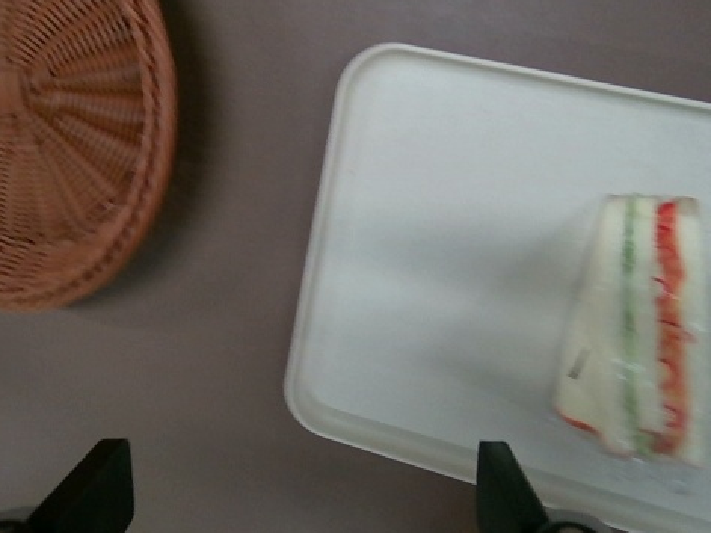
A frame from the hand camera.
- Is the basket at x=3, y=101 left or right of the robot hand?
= left
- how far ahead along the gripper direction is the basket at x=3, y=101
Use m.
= 0.267
